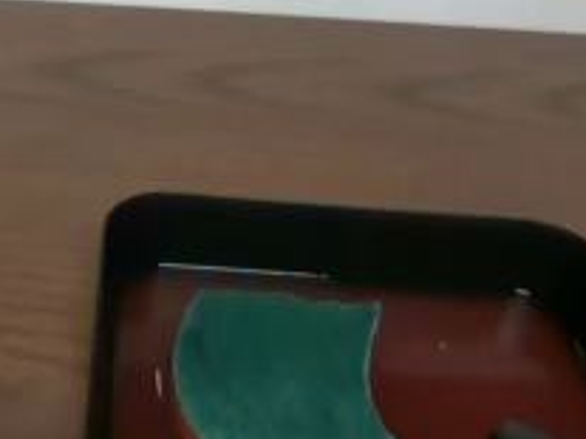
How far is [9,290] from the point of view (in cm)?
35.8

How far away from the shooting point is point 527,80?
0.583m

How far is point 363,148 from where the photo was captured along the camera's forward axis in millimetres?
488

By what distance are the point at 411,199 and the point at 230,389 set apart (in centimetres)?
18.9

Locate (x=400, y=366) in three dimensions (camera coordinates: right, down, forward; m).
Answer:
(0.037, 0.053, 0.354)

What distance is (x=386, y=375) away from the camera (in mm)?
349

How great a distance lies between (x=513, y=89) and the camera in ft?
1.879

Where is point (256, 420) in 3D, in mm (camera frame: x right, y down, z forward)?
(-12, 61, 288)

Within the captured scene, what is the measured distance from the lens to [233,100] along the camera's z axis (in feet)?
1.675

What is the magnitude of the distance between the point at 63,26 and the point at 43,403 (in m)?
0.306

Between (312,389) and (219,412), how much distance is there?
0.031m

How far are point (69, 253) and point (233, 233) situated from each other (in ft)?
0.240

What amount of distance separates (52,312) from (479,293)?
17.1cm

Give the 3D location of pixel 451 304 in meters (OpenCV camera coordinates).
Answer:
(0.061, 0.033, 0.387)

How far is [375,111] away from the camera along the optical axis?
0.525 metres

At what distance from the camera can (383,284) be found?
15.23 inches

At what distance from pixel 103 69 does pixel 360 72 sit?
0.507 ft

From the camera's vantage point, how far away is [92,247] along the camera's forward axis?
1.275 ft
